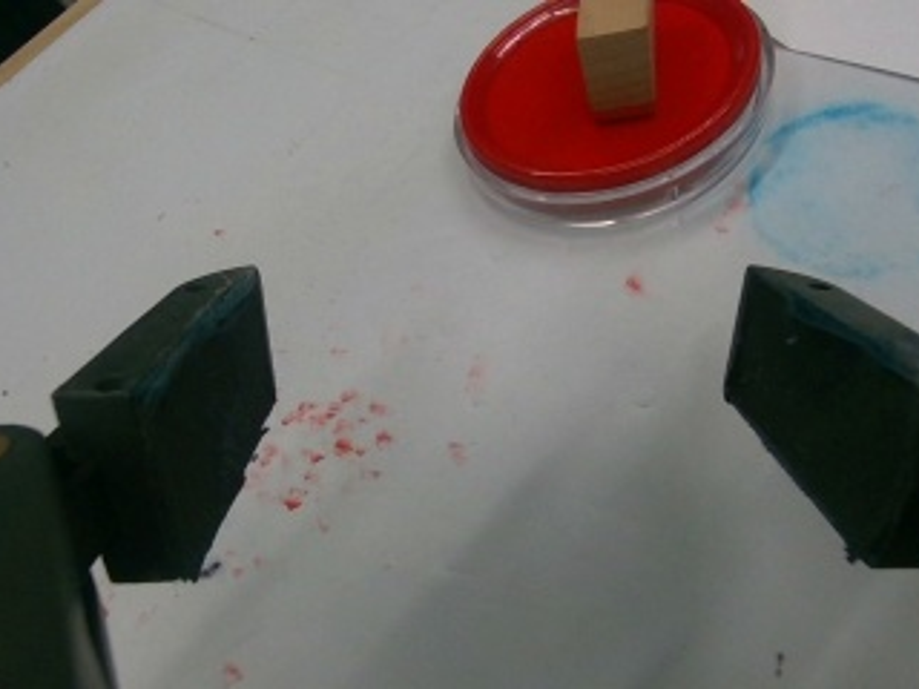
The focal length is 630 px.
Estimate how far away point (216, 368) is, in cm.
8.5
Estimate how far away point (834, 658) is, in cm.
9.6
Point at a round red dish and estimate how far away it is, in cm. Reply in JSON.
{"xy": [538, 139], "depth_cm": 15.5}
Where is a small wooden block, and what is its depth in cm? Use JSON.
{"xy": [613, 93], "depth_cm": 14.2}
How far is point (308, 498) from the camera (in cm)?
14.2
